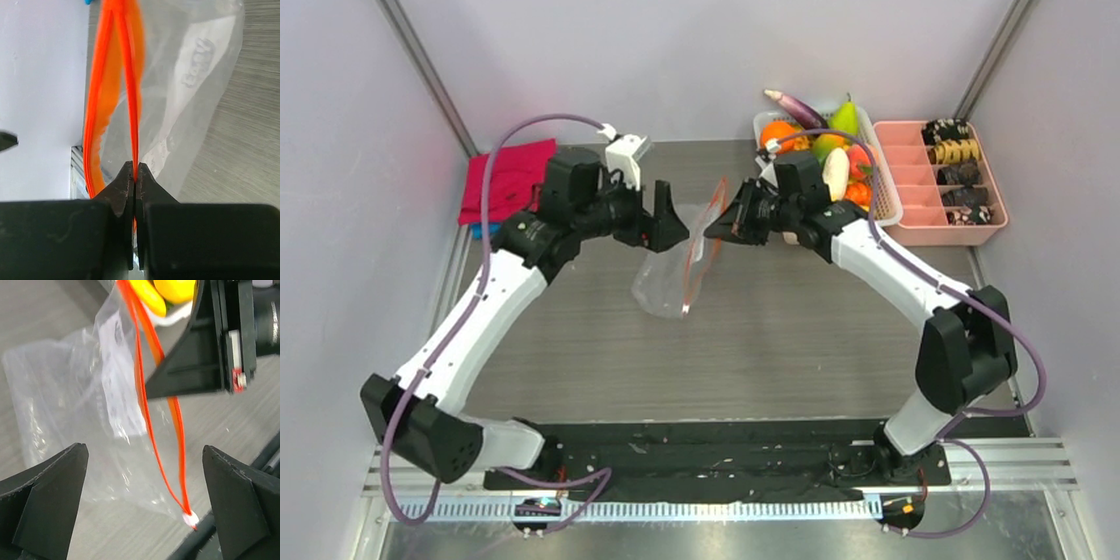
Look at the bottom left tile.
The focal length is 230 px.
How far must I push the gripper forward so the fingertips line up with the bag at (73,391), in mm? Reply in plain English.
Looking down the gripper's axis, the fingertips are behind the bag at (73,391) by 229mm.
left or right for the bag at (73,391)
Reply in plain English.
To center on the bag at (73,391), the arm must translate left.
